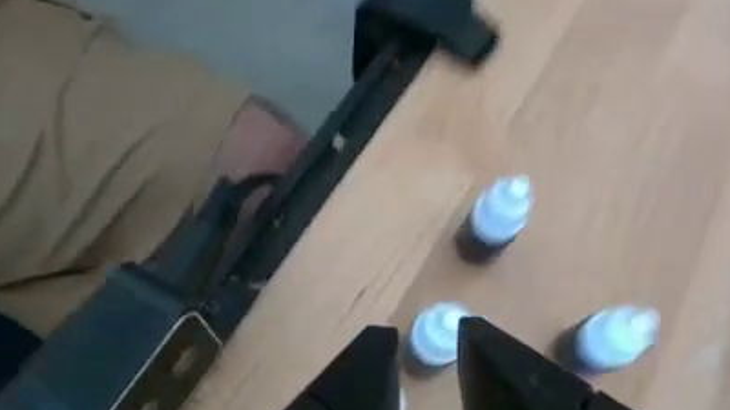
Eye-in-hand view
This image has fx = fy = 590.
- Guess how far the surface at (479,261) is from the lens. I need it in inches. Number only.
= 8.5
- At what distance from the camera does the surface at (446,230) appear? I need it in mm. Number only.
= 220
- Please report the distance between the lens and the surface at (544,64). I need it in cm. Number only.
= 25.7
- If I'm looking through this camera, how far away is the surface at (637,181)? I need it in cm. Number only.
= 23.6
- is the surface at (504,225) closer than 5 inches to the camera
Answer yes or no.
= no
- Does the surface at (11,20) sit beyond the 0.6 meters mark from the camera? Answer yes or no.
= no
